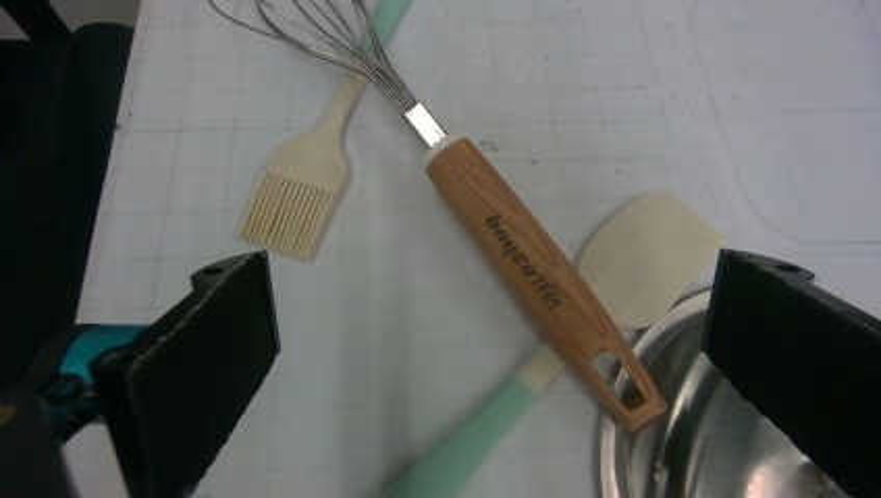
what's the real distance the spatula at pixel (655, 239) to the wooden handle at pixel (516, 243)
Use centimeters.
7.0 cm

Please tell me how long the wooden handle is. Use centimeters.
11.8 cm

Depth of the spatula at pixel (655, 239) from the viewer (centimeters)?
18.9 cm

